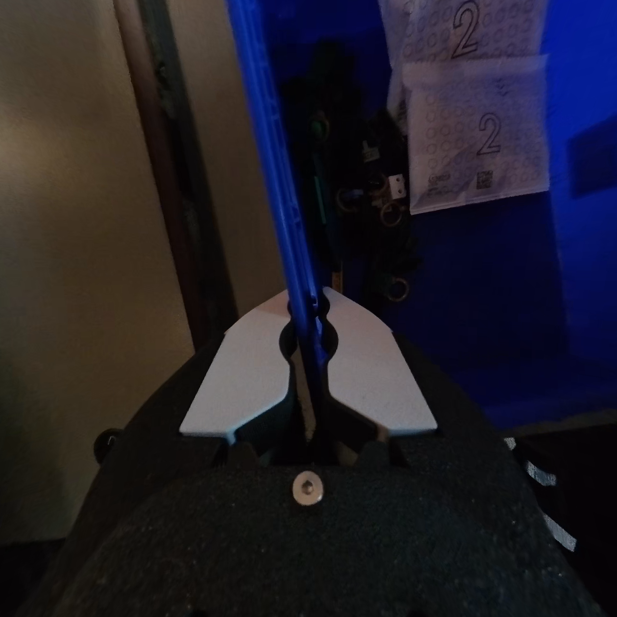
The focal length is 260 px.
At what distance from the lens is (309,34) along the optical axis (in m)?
0.17

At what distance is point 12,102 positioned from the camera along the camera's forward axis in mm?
171

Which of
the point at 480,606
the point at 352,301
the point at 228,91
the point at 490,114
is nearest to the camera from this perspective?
the point at 480,606

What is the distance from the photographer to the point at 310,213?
17.6 centimetres

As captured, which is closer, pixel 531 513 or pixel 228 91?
pixel 531 513

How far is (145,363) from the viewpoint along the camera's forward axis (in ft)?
0.60

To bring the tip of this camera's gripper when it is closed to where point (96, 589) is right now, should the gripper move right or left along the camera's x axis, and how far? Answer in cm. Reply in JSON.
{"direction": "left", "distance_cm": 3.2}

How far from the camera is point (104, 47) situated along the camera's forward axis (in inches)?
6.43

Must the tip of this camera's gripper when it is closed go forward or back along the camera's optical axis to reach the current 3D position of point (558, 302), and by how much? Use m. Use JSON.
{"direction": "forward", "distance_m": 0.050}

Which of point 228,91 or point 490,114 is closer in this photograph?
point 490,114

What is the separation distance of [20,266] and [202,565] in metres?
0.24

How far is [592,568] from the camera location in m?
0.32

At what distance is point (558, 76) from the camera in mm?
166

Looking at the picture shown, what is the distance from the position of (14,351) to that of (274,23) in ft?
0.93

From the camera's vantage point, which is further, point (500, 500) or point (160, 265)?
point (160, 265)

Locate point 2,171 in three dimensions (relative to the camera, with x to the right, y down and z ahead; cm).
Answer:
(-20.7, -9.3, 17.5)

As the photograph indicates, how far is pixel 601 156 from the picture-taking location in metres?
0.16

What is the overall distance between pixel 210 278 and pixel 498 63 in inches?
9.30

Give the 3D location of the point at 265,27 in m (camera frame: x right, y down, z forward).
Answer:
(-0.027, -0.176, 0.162)

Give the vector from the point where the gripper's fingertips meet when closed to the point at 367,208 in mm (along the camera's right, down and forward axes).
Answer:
(41, -61, 37)

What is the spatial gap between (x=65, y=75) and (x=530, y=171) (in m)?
0.32

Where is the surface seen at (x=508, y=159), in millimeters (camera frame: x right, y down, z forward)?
(136, -102, 177)

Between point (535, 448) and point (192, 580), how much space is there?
406mm

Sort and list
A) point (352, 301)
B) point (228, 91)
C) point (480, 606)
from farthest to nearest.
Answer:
1. point (228, 91)
2. point (352, 301)
3. point (480, 606)

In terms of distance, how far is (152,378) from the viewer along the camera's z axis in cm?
18.4

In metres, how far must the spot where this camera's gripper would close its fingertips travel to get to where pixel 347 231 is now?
0.07

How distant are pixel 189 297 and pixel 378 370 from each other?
5.85 inches
